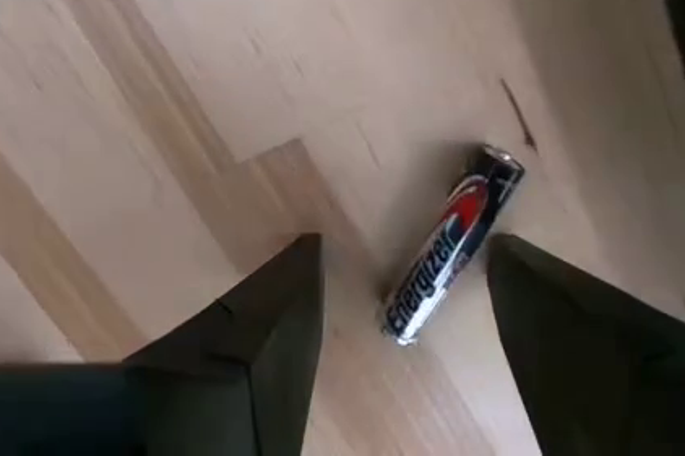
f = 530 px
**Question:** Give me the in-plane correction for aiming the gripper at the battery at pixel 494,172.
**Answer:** 1.0cm right / 2.4cm up

